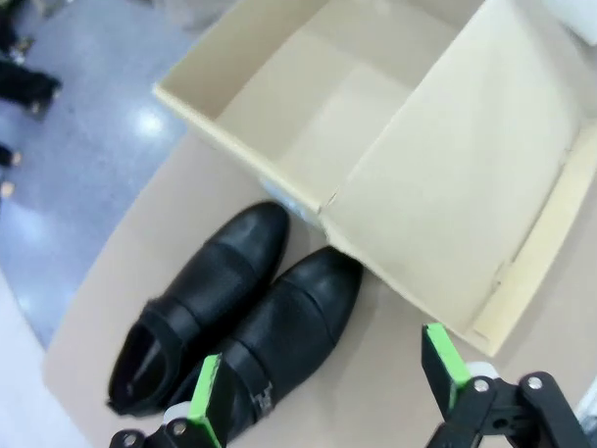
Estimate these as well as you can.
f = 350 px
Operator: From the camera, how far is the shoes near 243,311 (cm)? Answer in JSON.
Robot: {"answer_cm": 34}
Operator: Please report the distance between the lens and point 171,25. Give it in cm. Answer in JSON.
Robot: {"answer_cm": 160}
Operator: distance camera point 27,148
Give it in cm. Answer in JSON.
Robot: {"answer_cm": 163}
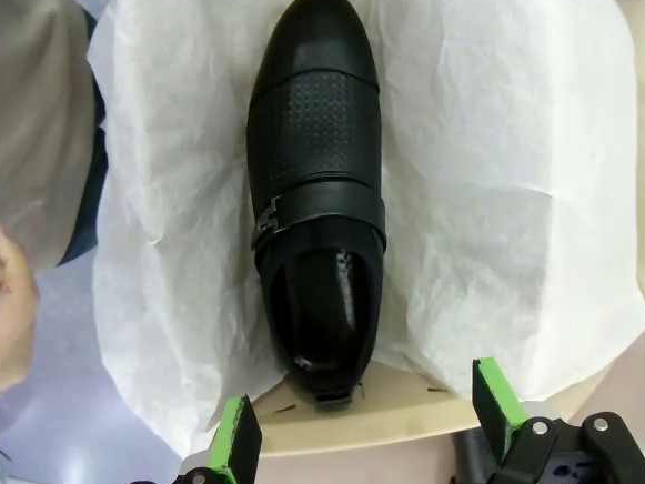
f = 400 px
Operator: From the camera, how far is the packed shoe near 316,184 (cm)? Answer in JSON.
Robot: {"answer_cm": 21}
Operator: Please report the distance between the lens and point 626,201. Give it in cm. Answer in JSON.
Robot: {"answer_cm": 26}
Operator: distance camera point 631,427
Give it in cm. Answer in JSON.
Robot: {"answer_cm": 40}
